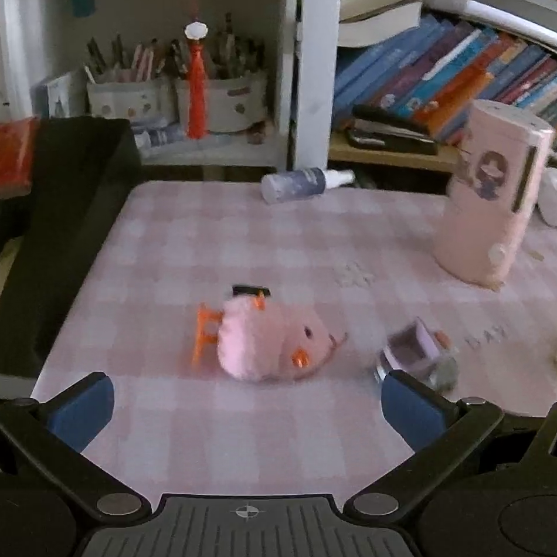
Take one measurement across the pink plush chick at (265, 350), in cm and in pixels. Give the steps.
True size ≈ 5.0 cm
Edges: (262, 379), (272, 302)
Apparent size = √((272 - 262)² + (379 - 302)²) = 78 px
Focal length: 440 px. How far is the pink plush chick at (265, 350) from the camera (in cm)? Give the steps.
Depth = focal length × true size / apparent size = 440 × 5.0 / 78 = 28.2 cm
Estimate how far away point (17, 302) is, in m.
0.317
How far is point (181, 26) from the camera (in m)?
0.648
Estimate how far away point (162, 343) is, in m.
0.312
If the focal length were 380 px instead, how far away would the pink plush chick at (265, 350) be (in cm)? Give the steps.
Depth = focal length × true size / apparent size = 380 × 5.0 / 78 = 24.4 cm
